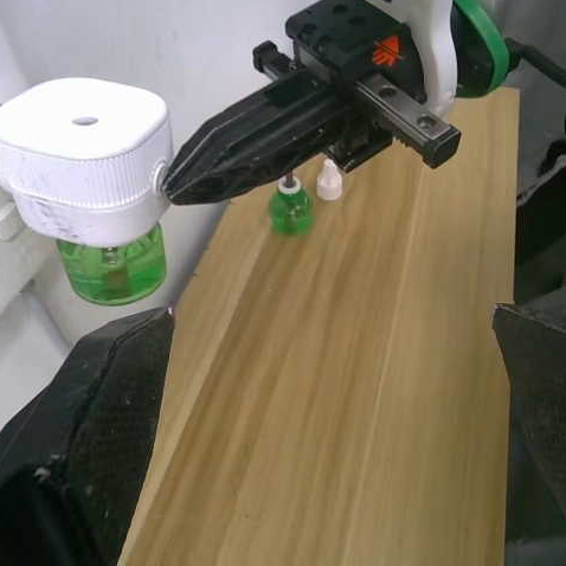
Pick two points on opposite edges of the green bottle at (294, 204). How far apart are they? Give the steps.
True span ≈ 4.2 cm
Opposite edges: (269, 204), (312, 204)
Span in the image = 312 - 269 = 43 px
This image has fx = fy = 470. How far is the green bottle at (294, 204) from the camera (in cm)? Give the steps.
Distance from the camera = focal length × true span / span in the image = 470 × 4.2 / 43 = 45.9 cm
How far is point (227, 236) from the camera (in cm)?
48.7
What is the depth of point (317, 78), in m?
0.177
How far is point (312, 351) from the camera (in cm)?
40.1
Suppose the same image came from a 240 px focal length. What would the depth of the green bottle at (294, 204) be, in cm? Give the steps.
Distance from the camera = focal length × true span / span in the image = 240 × 4.2 / 43 = 23.4 cm
